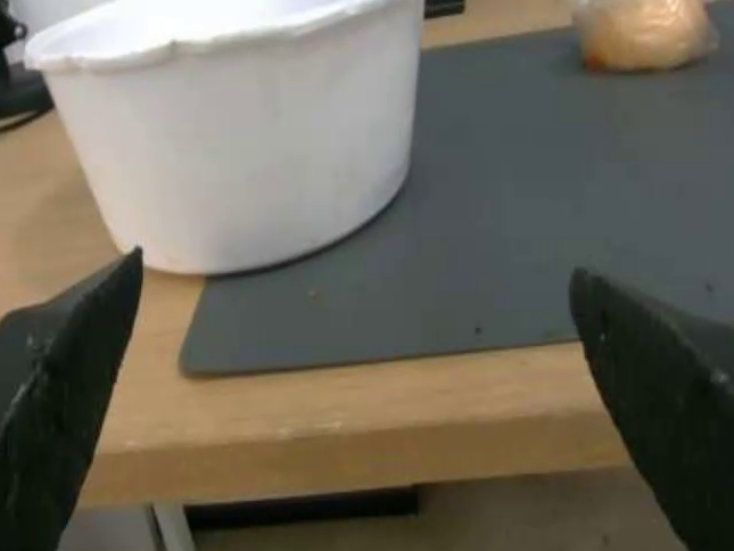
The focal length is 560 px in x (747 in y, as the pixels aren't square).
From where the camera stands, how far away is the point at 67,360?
0.09m

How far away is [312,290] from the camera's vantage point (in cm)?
26.5

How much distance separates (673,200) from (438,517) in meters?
0.94

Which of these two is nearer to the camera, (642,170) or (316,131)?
(316,131)

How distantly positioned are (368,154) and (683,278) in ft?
0.47

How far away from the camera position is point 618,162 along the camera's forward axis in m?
0.33

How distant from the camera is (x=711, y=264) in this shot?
9.78 inches

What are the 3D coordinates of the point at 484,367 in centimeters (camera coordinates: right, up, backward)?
(4.5, -2.7, -22.0)

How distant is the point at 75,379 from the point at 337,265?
19.1 centimetres

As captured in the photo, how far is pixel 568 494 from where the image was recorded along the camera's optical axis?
114.9 cm

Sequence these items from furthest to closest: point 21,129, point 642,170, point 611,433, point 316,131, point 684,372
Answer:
point 21,129 > point 642,170 > point 316,131 > point 611,433 > point 684,372

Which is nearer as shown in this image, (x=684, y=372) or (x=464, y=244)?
(x=684, y=372)

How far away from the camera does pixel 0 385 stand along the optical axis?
0.259ft

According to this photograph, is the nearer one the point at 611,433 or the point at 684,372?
the point at 684,372

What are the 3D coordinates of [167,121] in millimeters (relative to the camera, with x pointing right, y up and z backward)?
(-88, 52, -239)

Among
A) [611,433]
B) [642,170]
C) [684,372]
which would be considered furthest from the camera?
[642,170]

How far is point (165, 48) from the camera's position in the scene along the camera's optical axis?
220mm

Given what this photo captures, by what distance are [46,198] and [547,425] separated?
0.38 m

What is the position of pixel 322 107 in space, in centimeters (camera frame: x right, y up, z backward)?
(-2.0, 5.7, -25.0)

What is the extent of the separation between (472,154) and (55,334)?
0.30m

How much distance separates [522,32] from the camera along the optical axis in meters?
0.57

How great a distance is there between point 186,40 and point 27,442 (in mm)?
169

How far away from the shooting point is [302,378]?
0.23 metres
